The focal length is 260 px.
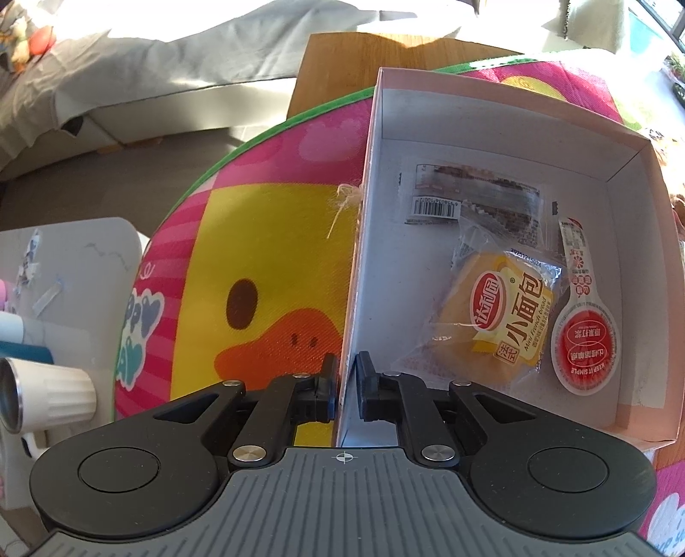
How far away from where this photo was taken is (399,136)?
18.1 centimetres

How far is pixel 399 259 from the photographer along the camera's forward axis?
17.1 cm

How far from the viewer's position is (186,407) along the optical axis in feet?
0.219

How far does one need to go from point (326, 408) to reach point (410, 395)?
0.030 m

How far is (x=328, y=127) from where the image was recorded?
0.649 feet

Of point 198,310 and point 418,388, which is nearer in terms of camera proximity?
point 418,388

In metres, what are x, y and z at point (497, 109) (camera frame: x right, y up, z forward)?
(0.117, 0.132, 0.138)

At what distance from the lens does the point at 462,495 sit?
0.036m

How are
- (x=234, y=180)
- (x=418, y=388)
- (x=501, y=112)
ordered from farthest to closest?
(x=234, y=180) → (x=501, y=112) → (x=418, y=388)

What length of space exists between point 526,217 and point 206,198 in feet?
0.871

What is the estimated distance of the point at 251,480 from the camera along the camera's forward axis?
0.136 ft

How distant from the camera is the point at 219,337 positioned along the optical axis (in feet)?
0.570

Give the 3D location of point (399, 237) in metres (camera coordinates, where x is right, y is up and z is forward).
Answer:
(0.039, 0.033, 0.173)

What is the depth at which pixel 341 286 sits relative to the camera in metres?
0.170

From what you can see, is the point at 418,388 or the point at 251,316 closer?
the point at 418,388

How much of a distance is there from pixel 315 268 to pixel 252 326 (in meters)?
0.059

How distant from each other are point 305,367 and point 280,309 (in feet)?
0.138

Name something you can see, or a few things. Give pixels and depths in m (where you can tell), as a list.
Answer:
- small bread pack (496, 317)
- barcode (436, 208): 0.174 m
- white side table (69, 274)
- pink-white cardboard box (364, 239)
- white cup (46, 393)
- wooden table (342, 56)
